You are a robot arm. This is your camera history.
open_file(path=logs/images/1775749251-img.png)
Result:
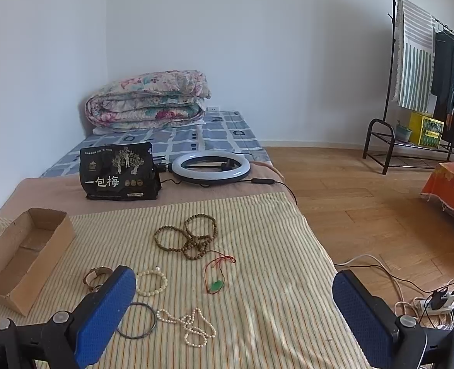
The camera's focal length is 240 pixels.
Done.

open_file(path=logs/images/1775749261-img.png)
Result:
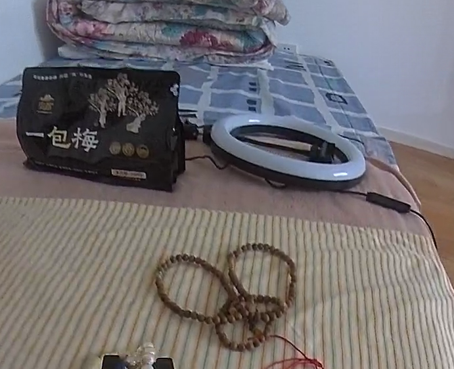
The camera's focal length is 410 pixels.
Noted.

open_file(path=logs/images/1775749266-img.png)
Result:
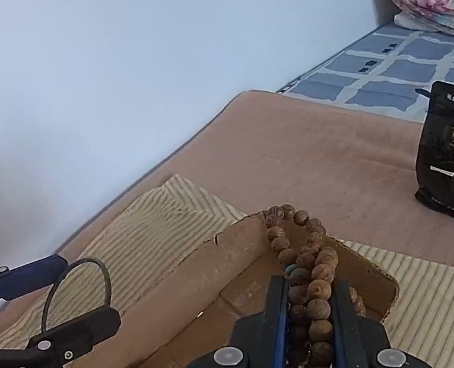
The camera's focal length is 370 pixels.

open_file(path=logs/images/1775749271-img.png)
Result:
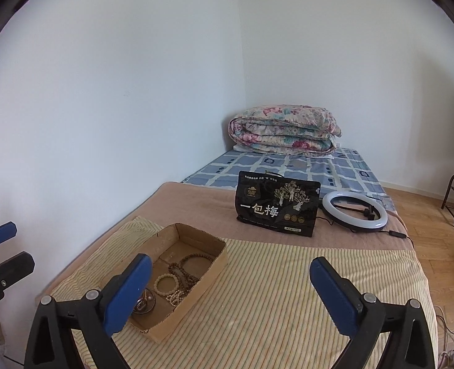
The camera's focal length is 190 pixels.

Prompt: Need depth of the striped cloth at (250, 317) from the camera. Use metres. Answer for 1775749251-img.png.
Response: 0.32 m

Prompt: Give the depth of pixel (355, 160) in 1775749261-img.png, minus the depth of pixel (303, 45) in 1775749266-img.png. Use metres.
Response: -0.20 m

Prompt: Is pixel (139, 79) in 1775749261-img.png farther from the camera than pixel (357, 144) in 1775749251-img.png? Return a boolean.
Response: False

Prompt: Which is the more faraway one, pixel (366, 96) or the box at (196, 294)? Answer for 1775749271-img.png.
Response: Pixel (366, 96)

